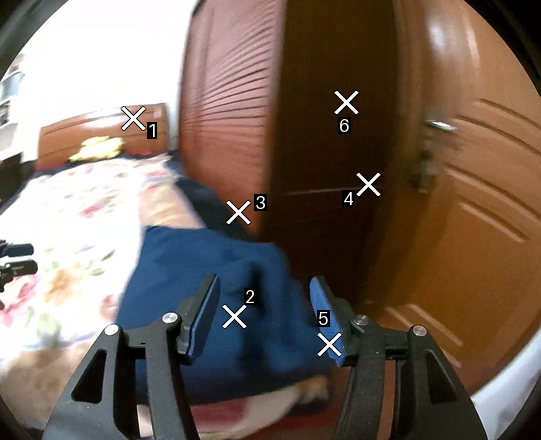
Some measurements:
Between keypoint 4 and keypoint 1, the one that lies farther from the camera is keypoint 1.
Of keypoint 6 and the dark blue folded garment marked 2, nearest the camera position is the dark blue folded garment marked 2.
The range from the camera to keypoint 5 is 7.5 centimeters.
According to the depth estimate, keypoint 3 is 62.4 centimeters from the camera.
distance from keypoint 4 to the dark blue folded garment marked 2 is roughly 64.9 centimeters
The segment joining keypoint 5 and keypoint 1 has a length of 213.9 centimeters.
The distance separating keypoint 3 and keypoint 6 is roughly 44.8 centimeters.
